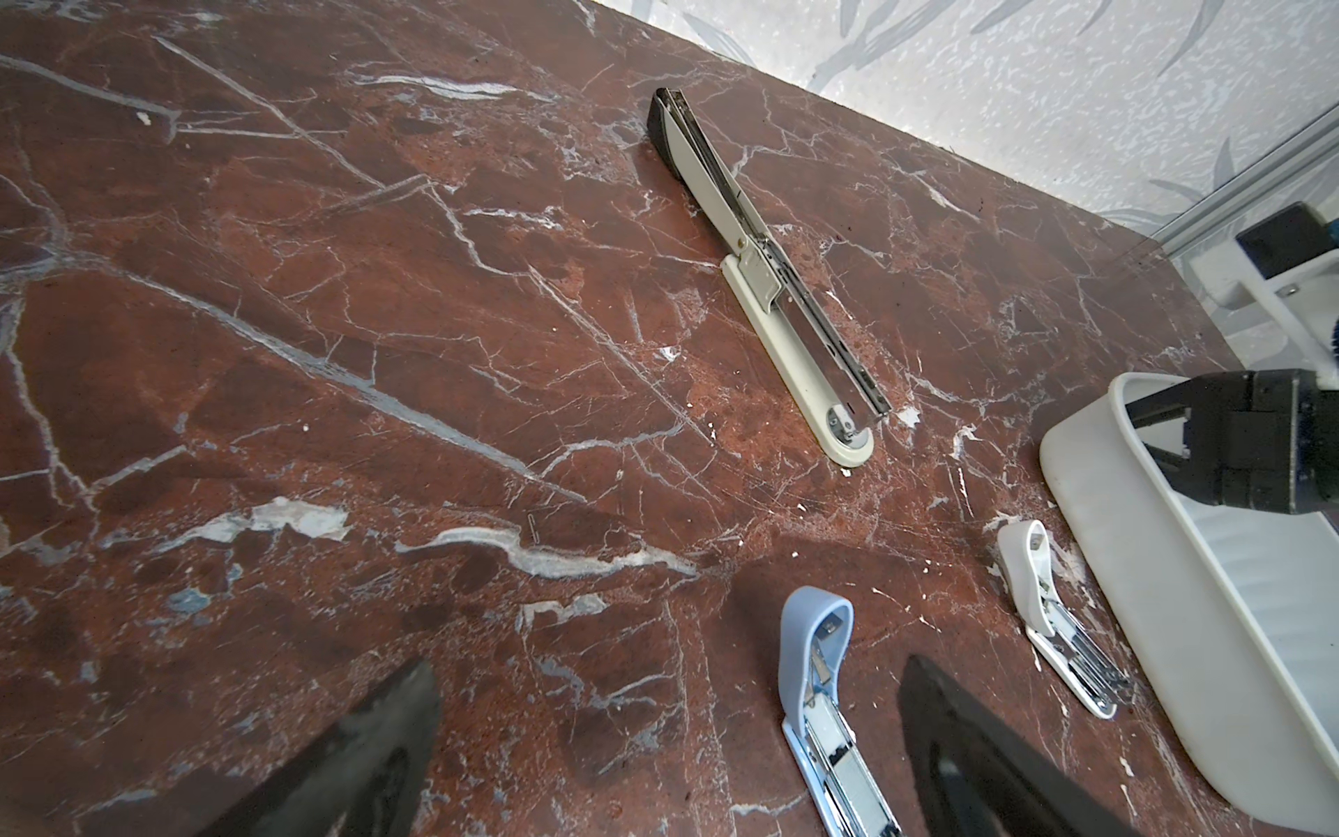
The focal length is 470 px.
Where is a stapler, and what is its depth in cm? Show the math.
Position in the image: (764, 280)
Endpoints: (655, 92), (871, 452)
Size in the image = √((871 - 655)² + (452 - 92)²) = 420 px
Actual size ≈ 28.4 cm
Distance = focal length × actual size / size in the image = 470 × 28.4 / 420 = 31.8 cm
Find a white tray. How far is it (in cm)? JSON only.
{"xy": [1220, 582], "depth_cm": 24.8}
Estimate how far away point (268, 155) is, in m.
0.244
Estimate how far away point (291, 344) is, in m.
0.206
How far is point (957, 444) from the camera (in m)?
0.324
